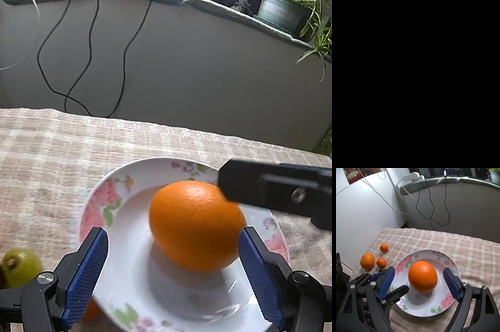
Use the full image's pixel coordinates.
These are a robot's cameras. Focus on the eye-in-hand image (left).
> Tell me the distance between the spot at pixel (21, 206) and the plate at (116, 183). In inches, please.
Approximately 3.6 in.
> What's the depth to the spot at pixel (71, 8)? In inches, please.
Approximately 15.3 in.
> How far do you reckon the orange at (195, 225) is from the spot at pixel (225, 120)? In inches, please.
Approximately 23.1 in.
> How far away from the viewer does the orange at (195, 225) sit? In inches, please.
Approximately 5.7 in.
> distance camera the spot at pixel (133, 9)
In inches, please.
Approximately 16.6 in.
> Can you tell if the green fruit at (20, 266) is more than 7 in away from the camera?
No.
